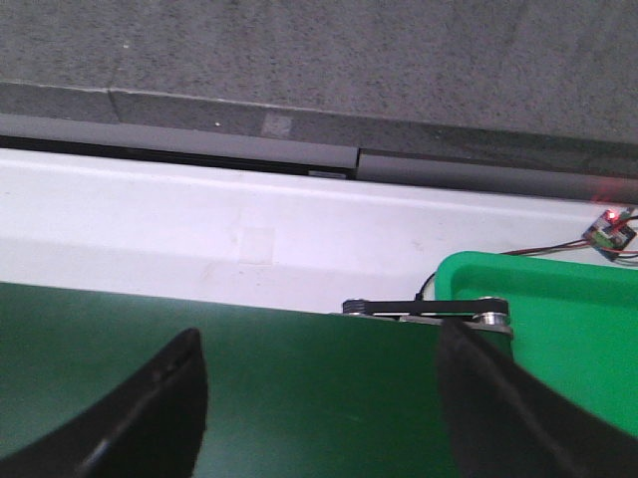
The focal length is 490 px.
Is it more than 0.9m from the camera to point (486, 53)? Return a boolean.
Answer:
false
Is point (573, 255) less than 0.9m out from the lens? Return a boolean.
Answer:
true
Depth of point (65, 439) from the viewer? Answer in m.
Answer:
about 0.071m
What depth would a depth sensor at the camera report for point (613, 78)? Answer in m.
Answer:
about 0.470m
